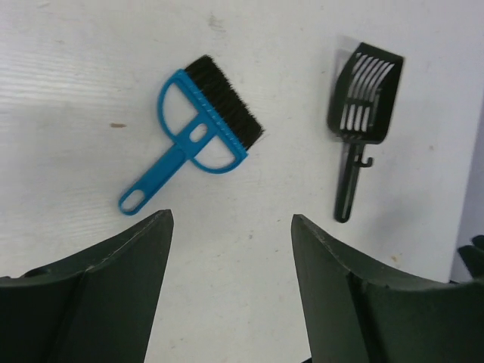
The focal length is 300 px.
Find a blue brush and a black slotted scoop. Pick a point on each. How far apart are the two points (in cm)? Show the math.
Blue brush: at (225, 116), depth ≈ 29.0 cm
Black slotted scoop: at (367, 83), depth ≈ 38.8 cm
Gap in the image plane ≈ 19.2 cm
Depth gap = 38.8 − 29.0 = 9.8 cm
Straight-line distance = √(gap in the image plane² + depth gap²) = √(19.2² + 9.8²) = 21.6 cm
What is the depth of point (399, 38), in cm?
41.8
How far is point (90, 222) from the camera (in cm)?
24.7
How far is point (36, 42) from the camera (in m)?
0.205
